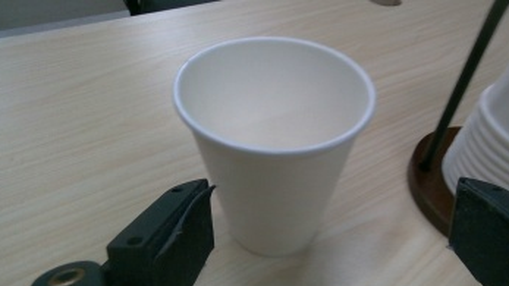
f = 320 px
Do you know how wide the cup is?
About 0.070 m, judging by the image.
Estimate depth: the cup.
Looks like 0.170 m.
